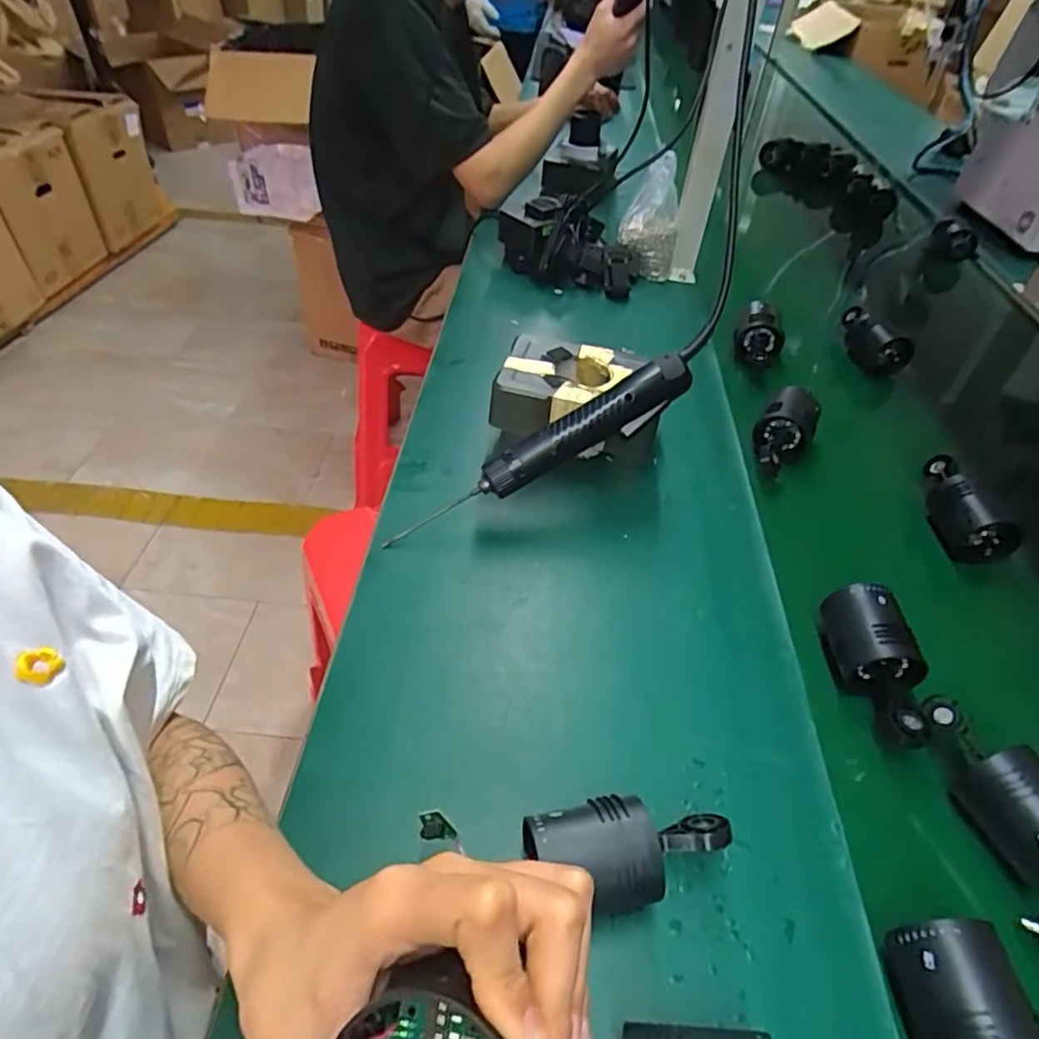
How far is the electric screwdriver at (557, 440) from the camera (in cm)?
54.6
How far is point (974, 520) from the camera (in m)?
0.591
